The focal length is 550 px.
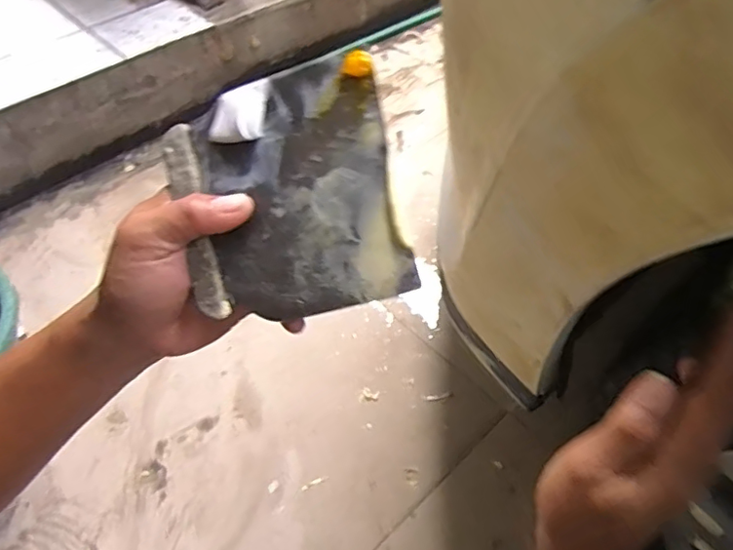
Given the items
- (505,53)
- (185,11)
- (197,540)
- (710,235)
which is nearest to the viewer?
(710,235)

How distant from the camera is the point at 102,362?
31.4cm

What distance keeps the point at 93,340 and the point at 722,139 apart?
1.059 ft

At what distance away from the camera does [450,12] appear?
42.2 cm

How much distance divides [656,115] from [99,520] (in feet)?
2.541

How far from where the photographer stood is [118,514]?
732 millimetres

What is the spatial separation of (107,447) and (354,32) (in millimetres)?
1161

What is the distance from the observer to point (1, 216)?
45.30 inches

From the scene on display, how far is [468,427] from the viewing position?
770 mm

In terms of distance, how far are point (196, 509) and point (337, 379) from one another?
0.251 metres

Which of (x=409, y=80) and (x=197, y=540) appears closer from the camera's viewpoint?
(x=197, y=540)

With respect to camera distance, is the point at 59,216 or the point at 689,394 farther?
the point at 59,216

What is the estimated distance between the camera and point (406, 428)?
78.2 cm

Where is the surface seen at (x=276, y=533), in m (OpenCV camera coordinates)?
(-0.111, 0.323, 0.701)

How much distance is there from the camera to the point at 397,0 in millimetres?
1498

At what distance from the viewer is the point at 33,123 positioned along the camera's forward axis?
1105mm

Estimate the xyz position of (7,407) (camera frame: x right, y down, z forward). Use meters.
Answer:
(-0.194, 0.072, 0.316)

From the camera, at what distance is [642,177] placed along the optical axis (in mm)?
279

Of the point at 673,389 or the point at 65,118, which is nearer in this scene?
the point at 673,389

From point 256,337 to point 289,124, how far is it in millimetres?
654

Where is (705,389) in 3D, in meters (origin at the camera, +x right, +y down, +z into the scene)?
(0.151, 0.051, 0.237)

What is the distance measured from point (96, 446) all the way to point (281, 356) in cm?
27.7

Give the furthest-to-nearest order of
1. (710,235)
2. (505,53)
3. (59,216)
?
(59,216) → (505,53) → (710,235)
